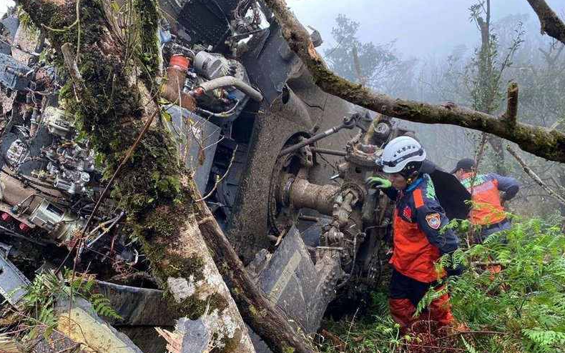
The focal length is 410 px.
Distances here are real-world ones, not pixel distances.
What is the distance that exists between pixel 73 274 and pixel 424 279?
120 inches

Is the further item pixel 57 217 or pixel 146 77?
pixel 57 217

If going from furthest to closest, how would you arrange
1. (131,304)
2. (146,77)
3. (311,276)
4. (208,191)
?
1. (208,191)
2. (311,276)
3. (131,304)
4. (146,77)

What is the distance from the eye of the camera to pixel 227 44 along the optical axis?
4.93 m

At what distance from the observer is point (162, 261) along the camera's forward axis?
234 centimetres

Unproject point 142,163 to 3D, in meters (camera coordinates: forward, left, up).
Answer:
(2.39, 0.81, 0.07)

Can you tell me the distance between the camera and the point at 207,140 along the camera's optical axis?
4.15 m

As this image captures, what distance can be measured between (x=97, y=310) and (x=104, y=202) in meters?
1.28

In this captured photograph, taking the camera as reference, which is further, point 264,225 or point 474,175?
point 264,225

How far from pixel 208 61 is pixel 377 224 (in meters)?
2.61

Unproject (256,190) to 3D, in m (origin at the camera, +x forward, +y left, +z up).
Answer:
(4.93, 0.31, -0.17)

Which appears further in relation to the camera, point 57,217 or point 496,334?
point 57,217

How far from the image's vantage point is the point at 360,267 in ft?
15.8

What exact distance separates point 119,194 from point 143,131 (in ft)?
1.36

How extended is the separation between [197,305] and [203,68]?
2.82m

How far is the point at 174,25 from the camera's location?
4.66 m

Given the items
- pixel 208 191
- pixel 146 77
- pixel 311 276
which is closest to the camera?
pixel 146 77

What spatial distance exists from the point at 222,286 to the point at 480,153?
2.36m

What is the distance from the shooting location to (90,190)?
370 cm

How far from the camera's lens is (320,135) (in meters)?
5.29

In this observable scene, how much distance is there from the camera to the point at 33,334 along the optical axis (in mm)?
2553

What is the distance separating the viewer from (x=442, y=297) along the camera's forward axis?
12.3 ft

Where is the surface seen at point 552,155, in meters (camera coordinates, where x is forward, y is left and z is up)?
(1.43, -0.95, 0.07)
